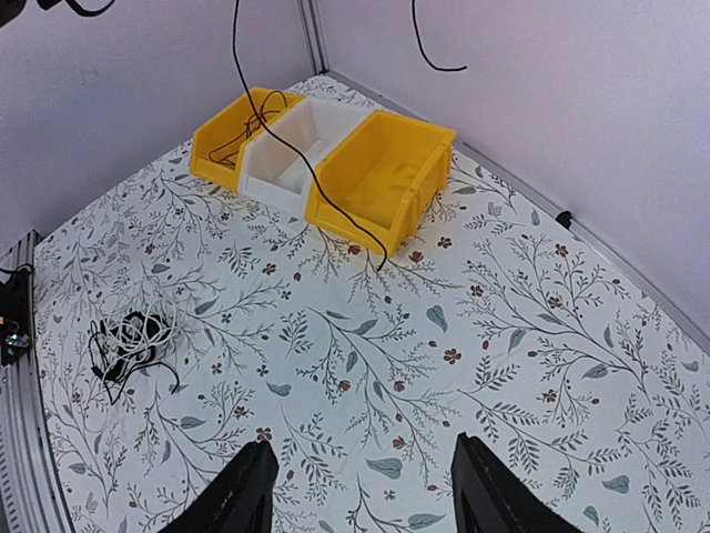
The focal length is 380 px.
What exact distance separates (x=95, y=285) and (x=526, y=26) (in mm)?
676

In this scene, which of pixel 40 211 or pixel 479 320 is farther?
pixel 40 211

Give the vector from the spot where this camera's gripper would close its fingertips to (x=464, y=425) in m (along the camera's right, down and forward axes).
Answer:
(0.098, 0.097, 0.224)

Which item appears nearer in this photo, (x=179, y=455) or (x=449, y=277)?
(x=179, y=455)

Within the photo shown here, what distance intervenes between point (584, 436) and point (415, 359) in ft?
0.618

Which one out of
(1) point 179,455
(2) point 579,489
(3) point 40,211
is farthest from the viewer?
(3) point 40,211

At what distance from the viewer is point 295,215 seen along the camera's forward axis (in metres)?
0.458

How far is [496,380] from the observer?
0.338m

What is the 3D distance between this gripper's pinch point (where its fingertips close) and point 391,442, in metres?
0.252

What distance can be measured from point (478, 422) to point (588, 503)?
138mm

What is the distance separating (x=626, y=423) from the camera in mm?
286

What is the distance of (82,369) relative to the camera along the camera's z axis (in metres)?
0.396

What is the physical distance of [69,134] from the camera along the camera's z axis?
547 mm

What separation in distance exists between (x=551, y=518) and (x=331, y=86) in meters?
0.768

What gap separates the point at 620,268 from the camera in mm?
402

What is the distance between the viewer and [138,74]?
1.862ft

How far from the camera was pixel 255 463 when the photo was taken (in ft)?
0.274

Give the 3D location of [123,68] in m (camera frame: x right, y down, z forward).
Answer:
(-0.428, -0.359, 0.540)

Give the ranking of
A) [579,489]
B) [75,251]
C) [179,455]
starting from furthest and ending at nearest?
1. [75,251]
2. [179,455]
3. [579,489]

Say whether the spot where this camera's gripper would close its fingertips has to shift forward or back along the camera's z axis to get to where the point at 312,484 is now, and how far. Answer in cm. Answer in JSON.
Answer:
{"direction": "forward", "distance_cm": 20.9}

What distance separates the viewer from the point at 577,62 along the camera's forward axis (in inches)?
12.70

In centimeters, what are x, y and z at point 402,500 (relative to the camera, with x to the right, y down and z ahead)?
(4.0, 20.7, 28.6)

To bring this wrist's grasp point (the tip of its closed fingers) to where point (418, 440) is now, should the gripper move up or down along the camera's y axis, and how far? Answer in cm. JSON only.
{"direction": "down", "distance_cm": 10.8}

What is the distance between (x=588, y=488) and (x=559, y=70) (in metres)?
0.435

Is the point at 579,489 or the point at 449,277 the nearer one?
the point at 579,489

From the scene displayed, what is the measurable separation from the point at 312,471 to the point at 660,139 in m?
0.474

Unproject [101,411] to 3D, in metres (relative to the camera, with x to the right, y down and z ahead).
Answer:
(-0.307, 0.177, 0.360)
